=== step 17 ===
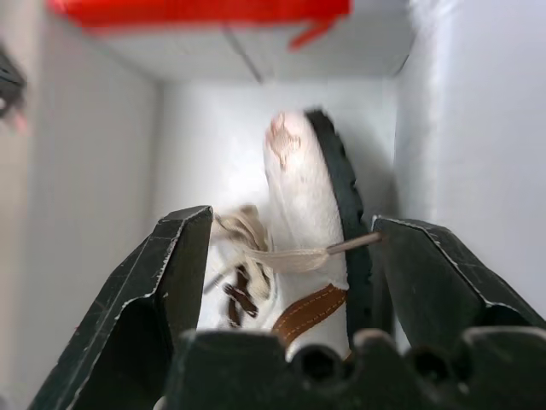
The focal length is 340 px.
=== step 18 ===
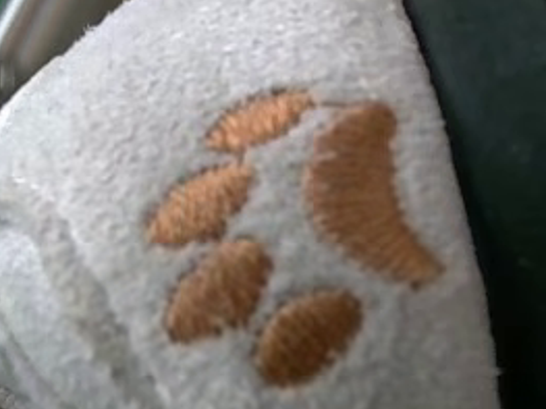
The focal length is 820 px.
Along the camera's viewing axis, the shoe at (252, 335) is 0.061 metres out.
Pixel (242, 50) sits 0.067 metres from the camera.
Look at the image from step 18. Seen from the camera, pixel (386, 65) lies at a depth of 0.065 metres.
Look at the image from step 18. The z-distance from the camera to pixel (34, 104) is 0.072 metres.
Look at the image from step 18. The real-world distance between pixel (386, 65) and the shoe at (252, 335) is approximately 0.024 metres.
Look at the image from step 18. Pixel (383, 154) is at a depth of 0.063 metres.
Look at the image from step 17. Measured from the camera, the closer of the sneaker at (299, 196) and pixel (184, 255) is pixel (184, 255).
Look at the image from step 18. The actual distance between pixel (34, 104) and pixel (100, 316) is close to 0.021 metres.
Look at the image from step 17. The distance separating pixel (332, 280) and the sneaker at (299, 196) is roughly 0.032 metres.
